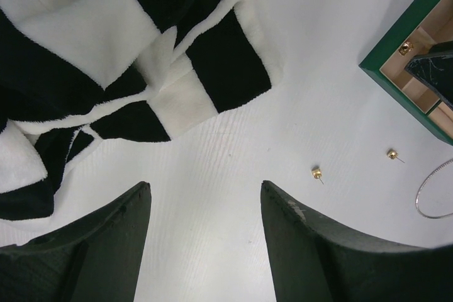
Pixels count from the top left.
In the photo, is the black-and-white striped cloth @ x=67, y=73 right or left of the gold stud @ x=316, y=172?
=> left
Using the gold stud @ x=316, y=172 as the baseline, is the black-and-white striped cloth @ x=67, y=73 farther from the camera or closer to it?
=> closer
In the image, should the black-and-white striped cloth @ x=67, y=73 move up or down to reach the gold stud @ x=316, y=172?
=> down
